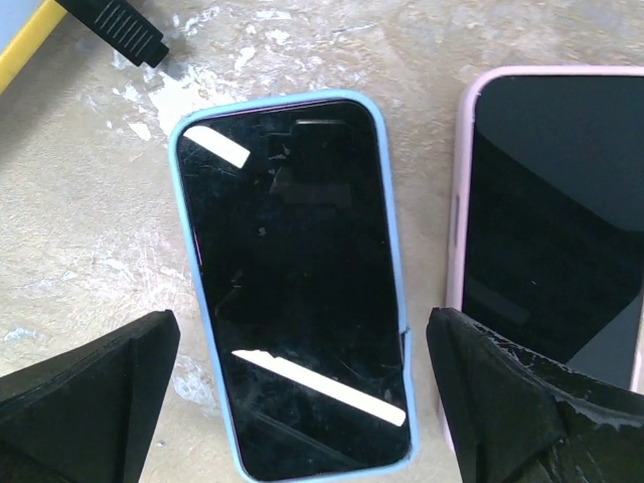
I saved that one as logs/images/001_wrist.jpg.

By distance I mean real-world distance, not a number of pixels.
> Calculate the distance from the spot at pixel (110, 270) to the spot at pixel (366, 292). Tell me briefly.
10.1 centimeters
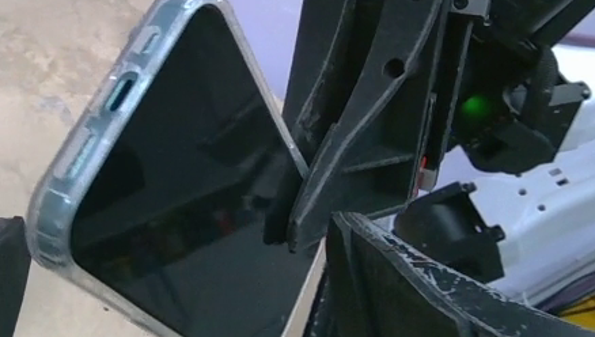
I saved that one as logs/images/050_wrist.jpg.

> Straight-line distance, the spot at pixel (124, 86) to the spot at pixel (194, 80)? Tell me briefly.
Estimated: 2.0 centimeters.
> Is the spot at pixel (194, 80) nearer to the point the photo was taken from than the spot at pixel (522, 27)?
yes
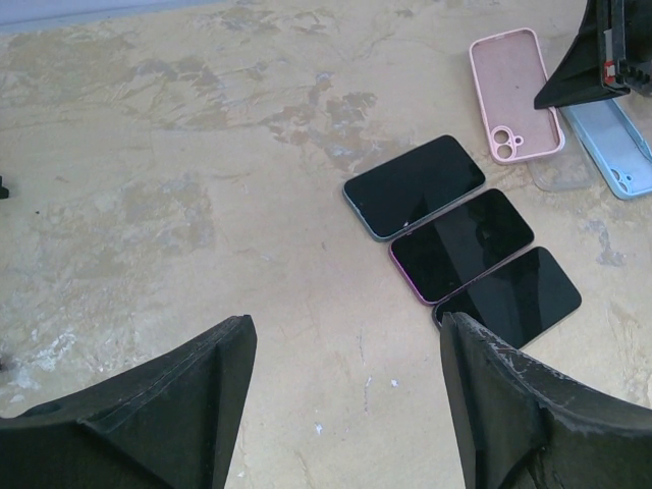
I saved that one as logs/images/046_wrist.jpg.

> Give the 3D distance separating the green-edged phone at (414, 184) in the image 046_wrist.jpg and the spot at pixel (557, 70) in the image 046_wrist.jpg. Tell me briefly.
~19.3 centimeters
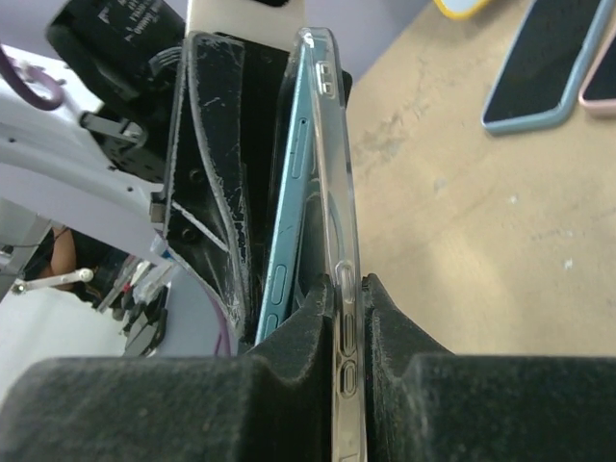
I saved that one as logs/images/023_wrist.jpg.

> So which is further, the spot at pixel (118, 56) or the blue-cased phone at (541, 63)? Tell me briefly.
It's the blue-cased phone at (541, 63).
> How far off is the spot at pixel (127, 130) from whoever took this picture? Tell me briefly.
Approximately 30.3 centimeters.
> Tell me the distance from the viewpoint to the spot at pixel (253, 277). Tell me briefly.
Around 16.1 centimeters.
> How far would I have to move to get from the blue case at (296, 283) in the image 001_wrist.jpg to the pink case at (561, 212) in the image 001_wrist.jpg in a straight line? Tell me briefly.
Roughly 9.8 centimeters.
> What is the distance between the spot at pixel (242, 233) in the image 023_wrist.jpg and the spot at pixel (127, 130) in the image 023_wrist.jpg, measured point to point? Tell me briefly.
About 18.1 centimeters, straight-line.
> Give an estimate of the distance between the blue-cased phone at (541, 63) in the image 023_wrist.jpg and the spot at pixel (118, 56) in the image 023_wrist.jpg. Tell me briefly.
Somewhere around 29.9 centimeters.
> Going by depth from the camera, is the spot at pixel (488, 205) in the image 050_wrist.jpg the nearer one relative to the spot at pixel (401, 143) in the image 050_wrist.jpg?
no
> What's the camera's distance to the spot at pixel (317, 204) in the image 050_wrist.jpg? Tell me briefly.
About 21.0 centimeters from the camera.
